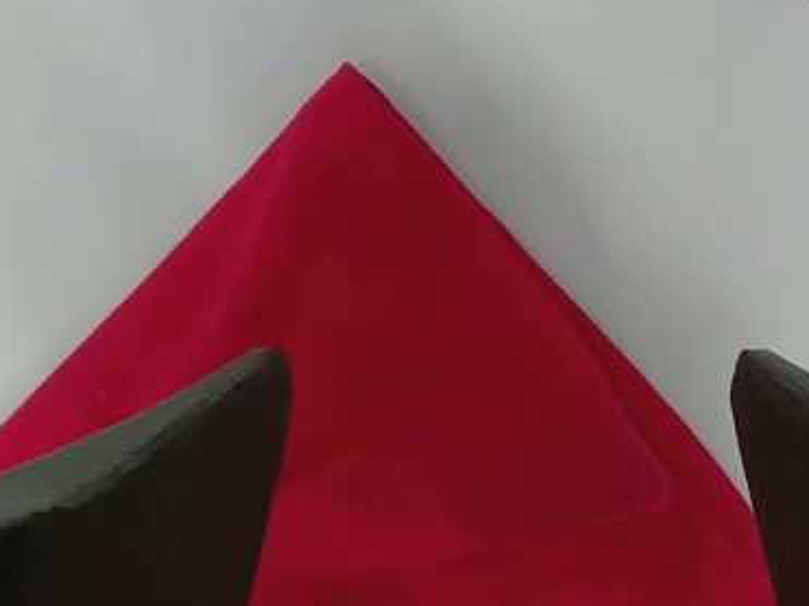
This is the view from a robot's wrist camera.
Question: Is the red cloth at (513, 594) at a distance of less than 20 cm from the tips of the gripper fingers? Format: JSON
Answer: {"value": true}

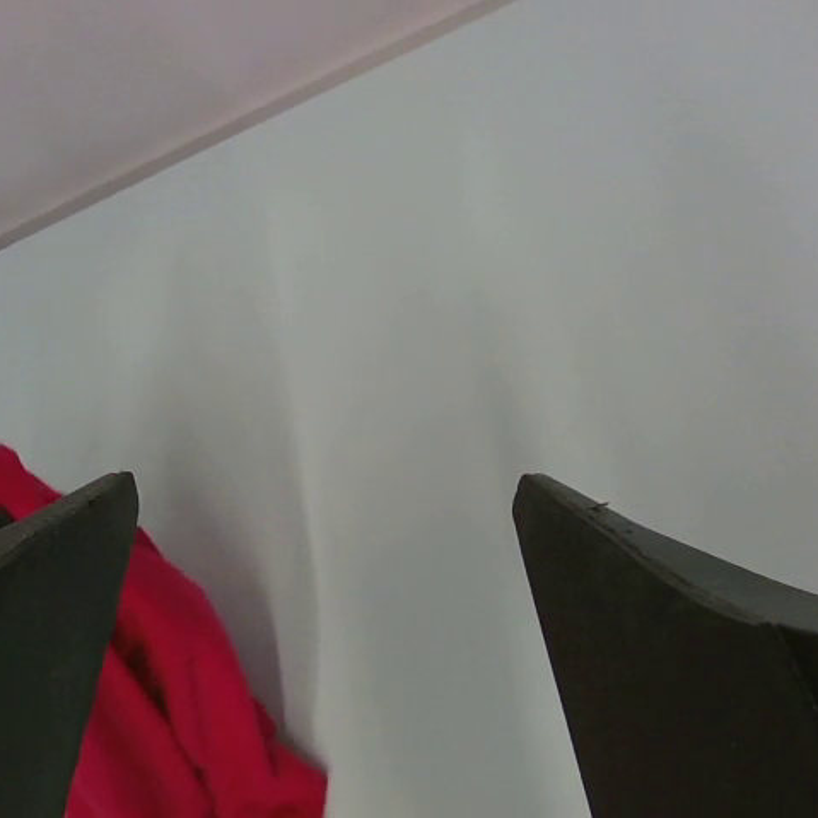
Question: Is the red cloth at (178, 742) at a distance of less than 60 cm from the tips of the gripper fingers? Format: JSON
Answer: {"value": true}

